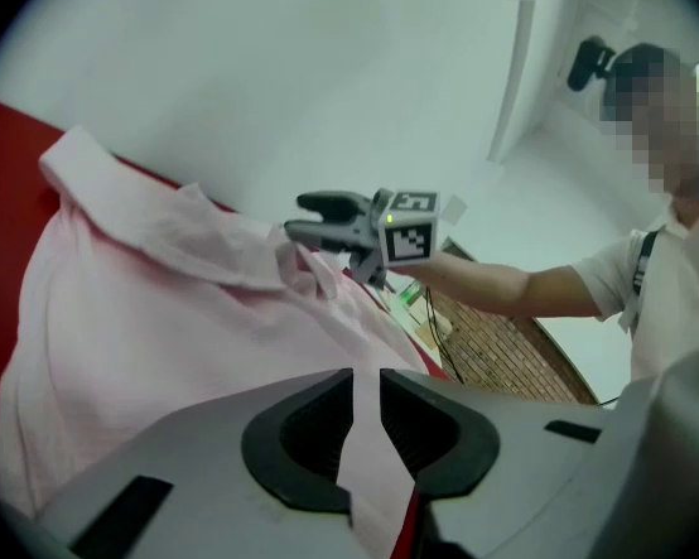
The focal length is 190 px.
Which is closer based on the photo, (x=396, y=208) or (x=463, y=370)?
(x=396, y=208)

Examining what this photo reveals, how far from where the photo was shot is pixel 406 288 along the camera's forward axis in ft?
4.756

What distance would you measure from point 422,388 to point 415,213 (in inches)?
6.62

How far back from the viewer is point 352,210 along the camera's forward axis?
0.263m

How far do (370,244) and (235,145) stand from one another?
12.84 inches

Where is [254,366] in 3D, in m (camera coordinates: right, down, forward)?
(-0.079, 0.071, 0.142)

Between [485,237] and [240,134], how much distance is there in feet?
5.301

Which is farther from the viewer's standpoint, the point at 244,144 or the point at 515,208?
the point at 515,208

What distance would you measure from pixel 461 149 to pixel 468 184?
1.748 ft

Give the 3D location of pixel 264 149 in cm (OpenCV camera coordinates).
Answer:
(-17.8, -26.5, 33.2)

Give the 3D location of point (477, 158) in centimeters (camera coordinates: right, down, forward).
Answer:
(88.7, -86.1, 103.2)

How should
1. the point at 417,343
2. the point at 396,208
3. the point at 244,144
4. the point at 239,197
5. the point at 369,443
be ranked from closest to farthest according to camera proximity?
1. the point at 369,443
2. the point at 396,208
3. the point at 244,144
4. the point at 239,197
5. the point at 417,343

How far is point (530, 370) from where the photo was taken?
1.113 metres

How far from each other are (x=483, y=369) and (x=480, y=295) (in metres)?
1.531

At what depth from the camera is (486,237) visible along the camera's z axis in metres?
1.268

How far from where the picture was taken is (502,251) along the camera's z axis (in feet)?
3.981

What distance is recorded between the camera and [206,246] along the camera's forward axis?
20.3 centimetres

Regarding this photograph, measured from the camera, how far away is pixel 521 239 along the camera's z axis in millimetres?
1152

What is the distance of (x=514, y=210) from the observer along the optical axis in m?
1.181

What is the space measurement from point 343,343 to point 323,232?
6.40 inches

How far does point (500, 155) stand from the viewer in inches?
42.74

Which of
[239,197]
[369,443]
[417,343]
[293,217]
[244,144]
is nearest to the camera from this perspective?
[369,443]
